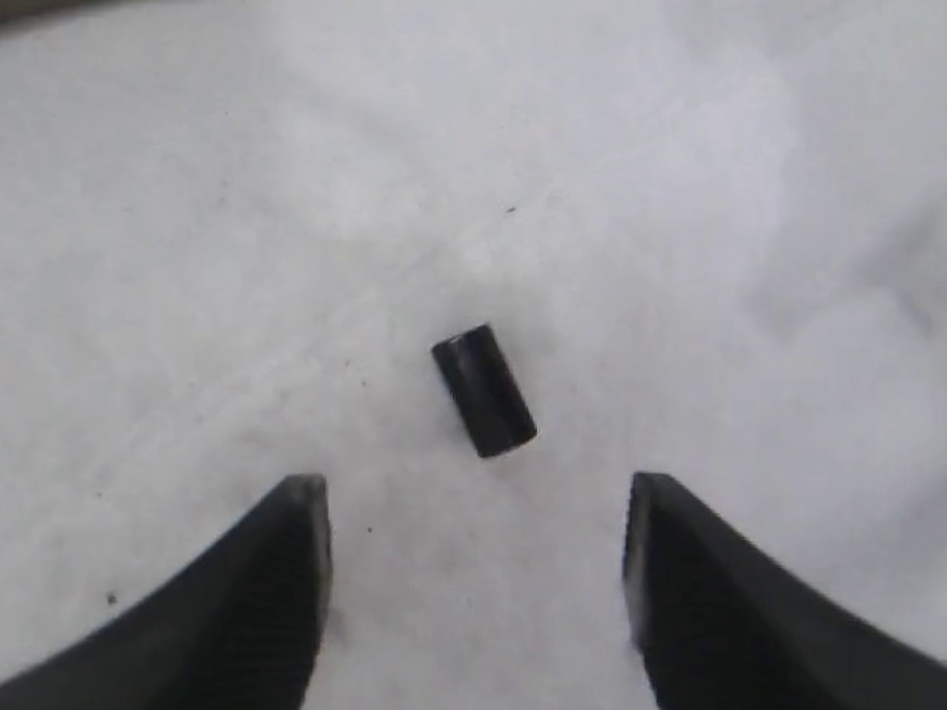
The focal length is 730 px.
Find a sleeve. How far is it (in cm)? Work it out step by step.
Pixel: (484, 391)
Endpoints: (459, 335), (511, 451)
Size in pixels = √((511 - 459)² + (451 - 335)²) = 127 px
Physical size ≈ 3.9 cm
Depth = focal length × physical size / size in pixels = 730 × 3.9 / 127 = 22.4 cm
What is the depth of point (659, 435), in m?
0.248
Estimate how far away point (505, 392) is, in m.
0.219
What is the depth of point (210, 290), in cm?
20.2
